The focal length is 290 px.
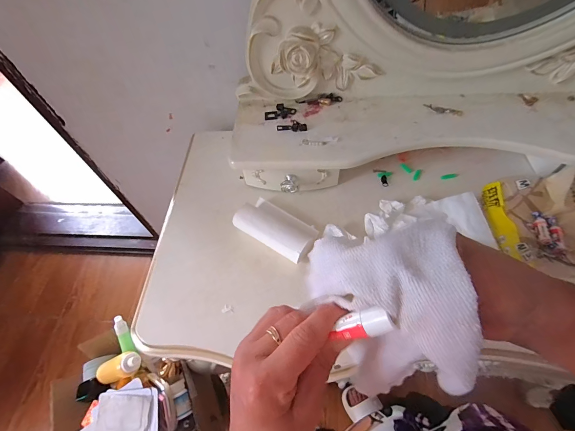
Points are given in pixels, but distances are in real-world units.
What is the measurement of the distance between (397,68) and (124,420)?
805 millimetres

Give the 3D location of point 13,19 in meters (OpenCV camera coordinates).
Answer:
(-0.507, -0.362, 0.537)

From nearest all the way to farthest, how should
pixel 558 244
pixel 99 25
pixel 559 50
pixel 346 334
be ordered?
1. pixel 346 334
2. pixel 558 244
3. pixel 559 50
4. pixel 99 25

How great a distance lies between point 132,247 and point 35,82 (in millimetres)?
922

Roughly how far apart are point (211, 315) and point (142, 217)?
29.42 inches

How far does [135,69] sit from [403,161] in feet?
1.90

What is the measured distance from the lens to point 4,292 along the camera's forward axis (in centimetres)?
148.9

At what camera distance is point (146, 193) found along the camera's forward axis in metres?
0.94

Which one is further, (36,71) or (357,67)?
(36,71)

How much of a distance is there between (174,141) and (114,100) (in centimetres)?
15.3

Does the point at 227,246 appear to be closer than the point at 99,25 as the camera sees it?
Yes

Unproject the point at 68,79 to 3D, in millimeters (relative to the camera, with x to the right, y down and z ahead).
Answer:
(-479, -298, 633)

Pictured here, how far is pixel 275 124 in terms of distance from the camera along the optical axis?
49.4 cm

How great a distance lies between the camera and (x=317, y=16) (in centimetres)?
40.9

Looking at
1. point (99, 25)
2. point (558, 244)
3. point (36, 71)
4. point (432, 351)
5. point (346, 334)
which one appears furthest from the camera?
point (36, 71)

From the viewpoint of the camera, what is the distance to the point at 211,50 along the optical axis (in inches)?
21.95

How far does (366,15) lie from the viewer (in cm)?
38.9

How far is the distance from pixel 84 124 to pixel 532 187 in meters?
0.94

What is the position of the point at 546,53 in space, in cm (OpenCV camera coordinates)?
(39.3, -24.6, 43.9)

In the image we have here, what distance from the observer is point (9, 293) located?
4.840ft

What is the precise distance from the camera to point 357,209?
515 mm

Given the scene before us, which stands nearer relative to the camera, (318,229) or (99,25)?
(318,229)

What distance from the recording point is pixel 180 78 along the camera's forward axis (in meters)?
0.60
